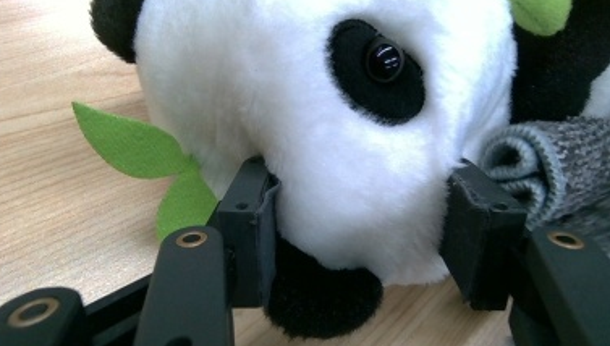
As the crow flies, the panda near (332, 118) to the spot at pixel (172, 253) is 5.4 cm.
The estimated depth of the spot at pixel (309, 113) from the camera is 9.8 cm.
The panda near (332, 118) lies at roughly 9.8 cm from the camera.
